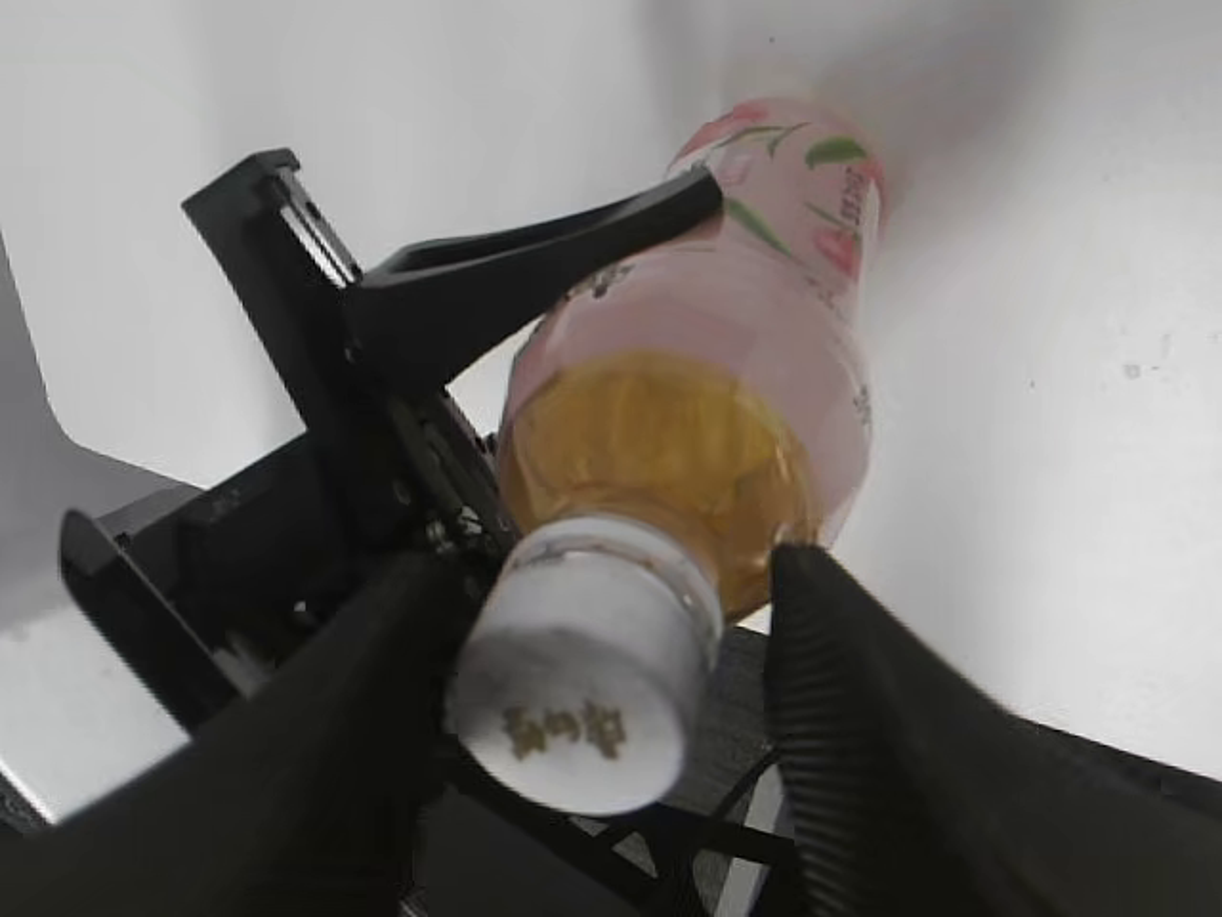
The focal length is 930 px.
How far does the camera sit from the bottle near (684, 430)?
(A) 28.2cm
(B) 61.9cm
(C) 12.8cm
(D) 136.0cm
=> C
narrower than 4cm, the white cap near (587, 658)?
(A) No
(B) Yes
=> B
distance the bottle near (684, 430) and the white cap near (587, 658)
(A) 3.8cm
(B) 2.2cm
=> A
